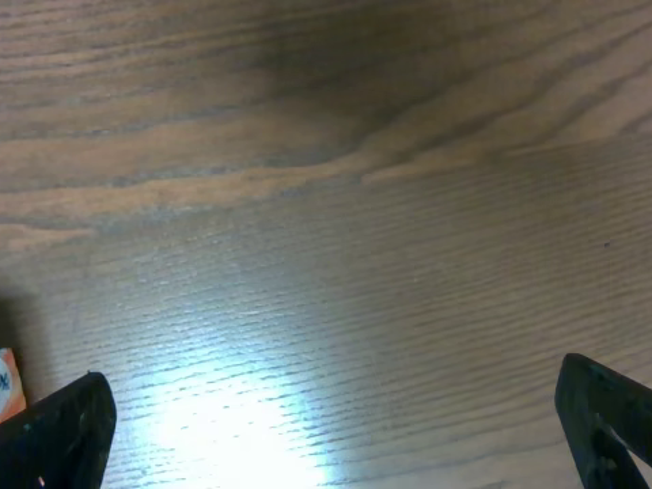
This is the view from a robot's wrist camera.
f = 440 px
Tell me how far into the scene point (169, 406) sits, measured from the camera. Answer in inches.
9.0 in
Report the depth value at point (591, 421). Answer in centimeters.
8.4 cm
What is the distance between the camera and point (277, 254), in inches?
9.0 in
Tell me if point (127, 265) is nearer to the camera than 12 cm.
no
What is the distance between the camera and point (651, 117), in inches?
9.4 in
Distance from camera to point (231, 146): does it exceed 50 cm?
no
